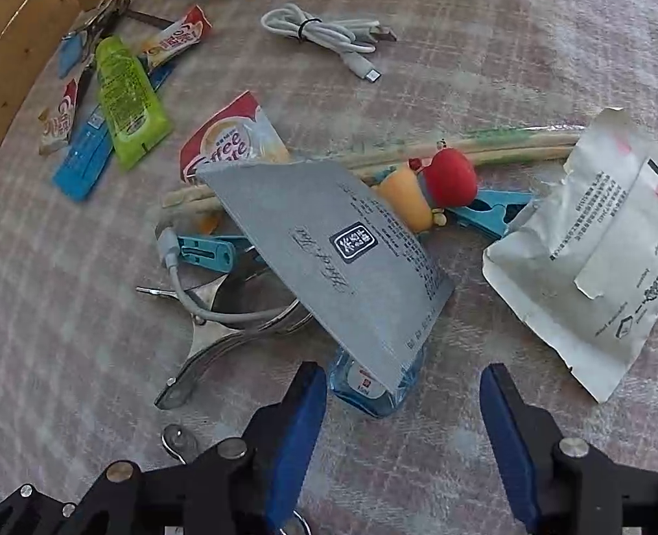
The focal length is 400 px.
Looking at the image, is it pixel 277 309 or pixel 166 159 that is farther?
pixel 166 159

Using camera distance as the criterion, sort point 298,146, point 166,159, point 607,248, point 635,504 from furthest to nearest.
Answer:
point 166,159
point 298,146
point 607,248
point 635,504

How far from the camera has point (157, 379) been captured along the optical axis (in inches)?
7.30

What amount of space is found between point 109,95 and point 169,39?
6.3 centimetres

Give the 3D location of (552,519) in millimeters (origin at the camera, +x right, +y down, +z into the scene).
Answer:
(39, 48, 55)

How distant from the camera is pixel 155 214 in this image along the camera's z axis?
0.214m

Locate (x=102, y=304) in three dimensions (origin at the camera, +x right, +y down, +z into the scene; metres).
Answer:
(-0.138, 0.021, 0.212)

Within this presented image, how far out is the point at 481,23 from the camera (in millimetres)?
180

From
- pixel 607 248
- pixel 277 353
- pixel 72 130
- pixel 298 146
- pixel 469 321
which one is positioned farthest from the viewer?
pixel 72 130

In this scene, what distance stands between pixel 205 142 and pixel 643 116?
0.743 feet

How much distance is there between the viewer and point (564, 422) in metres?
0.123

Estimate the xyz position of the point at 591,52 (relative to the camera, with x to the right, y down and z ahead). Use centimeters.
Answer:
(13.3, -11.7, 15.5)

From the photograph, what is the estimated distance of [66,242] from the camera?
0.242 m

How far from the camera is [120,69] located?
25.5 cm

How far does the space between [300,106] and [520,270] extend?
14.1 centimetres

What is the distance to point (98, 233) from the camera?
230 mm

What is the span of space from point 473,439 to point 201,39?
0.978ft

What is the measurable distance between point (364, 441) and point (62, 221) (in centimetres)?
26.0

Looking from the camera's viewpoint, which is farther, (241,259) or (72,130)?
(72,130)

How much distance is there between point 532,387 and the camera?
13.0 cm

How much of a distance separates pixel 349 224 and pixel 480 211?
5.8cm

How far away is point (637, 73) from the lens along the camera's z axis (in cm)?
14.4

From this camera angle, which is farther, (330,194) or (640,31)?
(640,31)
